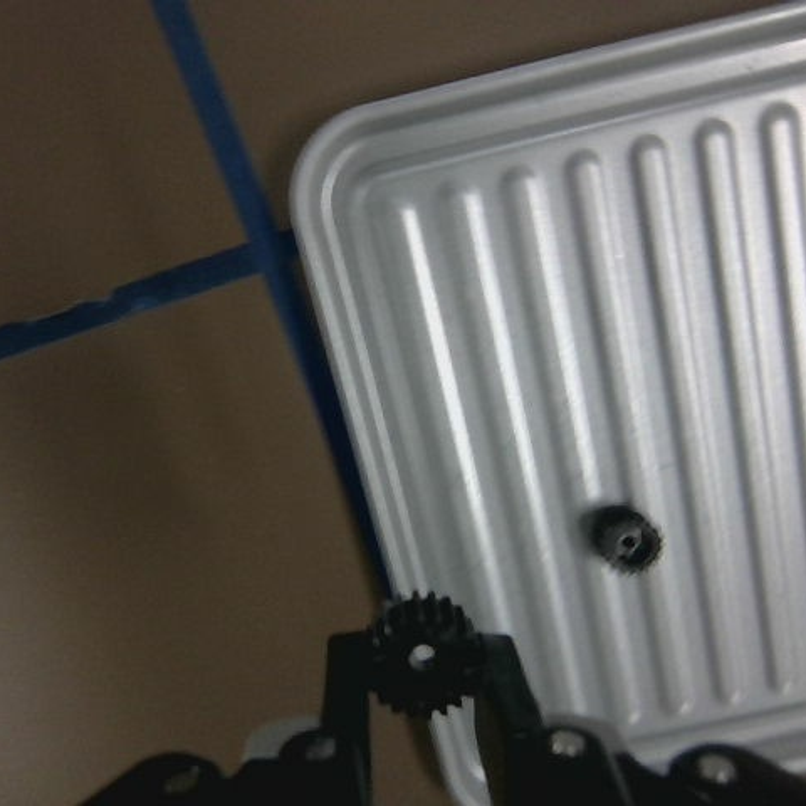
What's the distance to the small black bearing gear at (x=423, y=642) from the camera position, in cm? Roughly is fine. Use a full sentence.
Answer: Relative to the camera, the small black bearing gear at (x=423, y=642) sits at a depth of 15 cm.
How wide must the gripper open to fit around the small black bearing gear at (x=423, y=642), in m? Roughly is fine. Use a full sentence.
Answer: The small black bearing gear at (x=423, y=642) is approximately 0.02 m in width.
